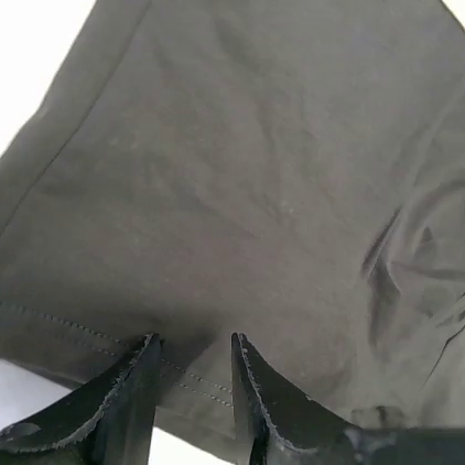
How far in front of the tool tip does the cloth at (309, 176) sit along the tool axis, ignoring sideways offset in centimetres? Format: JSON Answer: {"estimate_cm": 5.1}
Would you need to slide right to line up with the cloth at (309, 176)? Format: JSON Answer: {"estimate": true}
